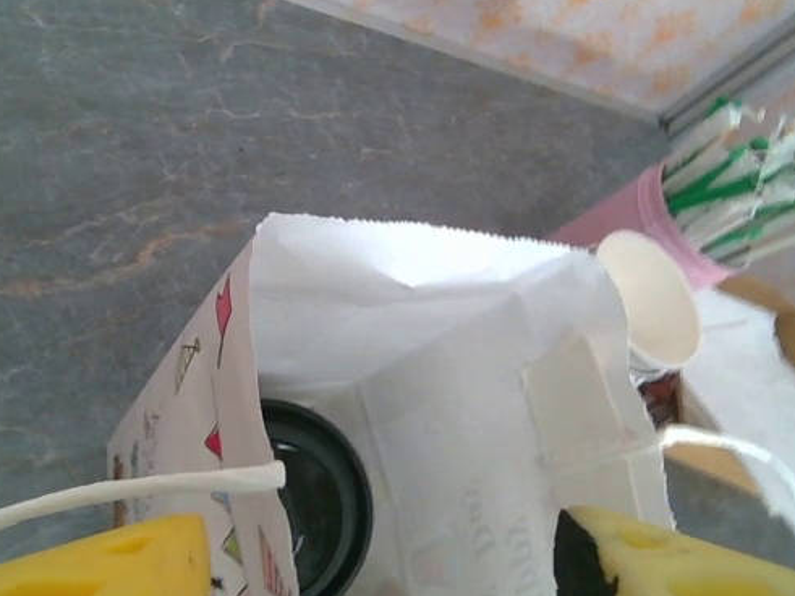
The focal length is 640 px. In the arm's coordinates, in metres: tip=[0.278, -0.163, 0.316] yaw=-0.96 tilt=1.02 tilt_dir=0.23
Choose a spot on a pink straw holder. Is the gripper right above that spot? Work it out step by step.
Pink straw holder: pixel (638, 216)
Spot straight below the gripper: (249, 566)
Gap right in the image ≈ 0.322 m
Gap up in the image ≈ 0.261 m
Image right, in the arm's axes = (cos(yaw), sin(yaw)) = (cos(-0.96), sin(-0.96)) = (0.574, -0.819)
Image up, in the arm's axes = (-sin(yaw), cos(yaw)) = (0.819, 0.574)
Move = gap right × image right + gap up × image up = 0.322 × (0.574, -0.819) + 0.261 × (0.819, 0.574) = (0.399, -0.114) m
Target = tip + move = (0.278, -0.163) + (0.399, -0.114) = (0.677, -0.277) m
Distance to move = √(0.399² + (-0.114)²) = 0.415 m
Lined up (within 0.02 m)? 0.415 ≥ 0.02, so no
